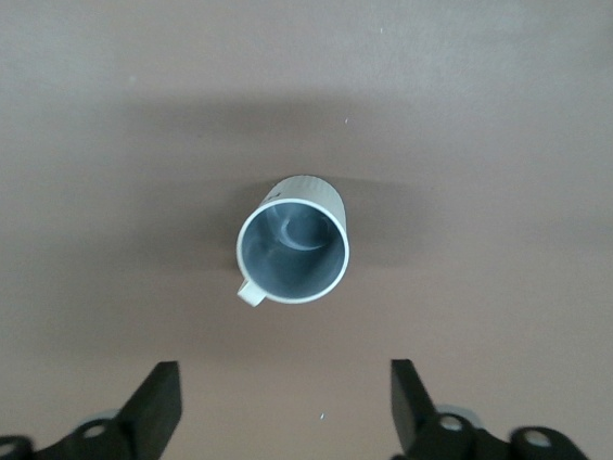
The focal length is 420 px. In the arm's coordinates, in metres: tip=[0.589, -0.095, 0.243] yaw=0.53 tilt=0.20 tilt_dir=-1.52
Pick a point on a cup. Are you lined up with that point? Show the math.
Cup: at (293, 246)
Going straight down, the gripper lands at: (324, 205)
Error right in the image ≈ -0.031 m
Error up in the image ≈ -0.042 m
Image right, in the arm's axes = (cos(yaw), sin(yaw)) = (cos(0.53), sin(0.53)) = (0.863, 0.506)
Image up, in the arm's axes = (-sin(yaw), cos(yaw)) = (-0.506, 0.863)
Move = error right * image right + error up * image up = -0.031 * (0.863, 0.506) + (-0.042) * (-0.506, 0.863) = (-0.006, -0.052) m
Target = tip + move = (0.589, -0.095) + (-0.006, -0.052) = (0.583, -0.147) m
Distance to move = sqrt((-0.006)^2 + (-0.052)^2) = 0.052 m
Lined up (within 0.02 m)? 0.052 >= 0.02, so no
